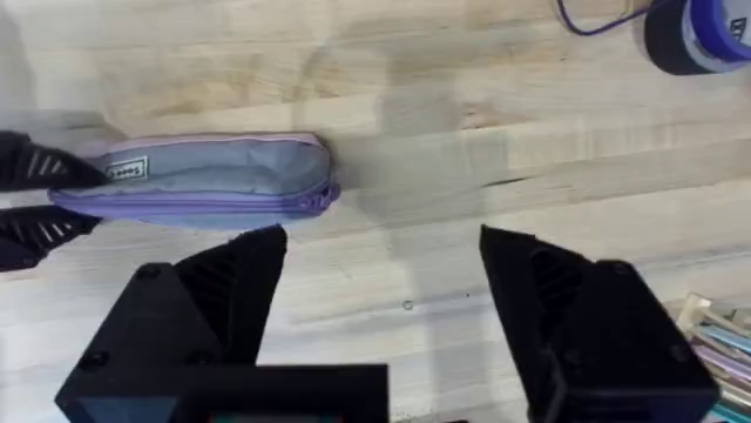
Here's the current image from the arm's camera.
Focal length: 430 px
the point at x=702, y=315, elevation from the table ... 1.7 cm
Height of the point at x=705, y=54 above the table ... 5.4 cm
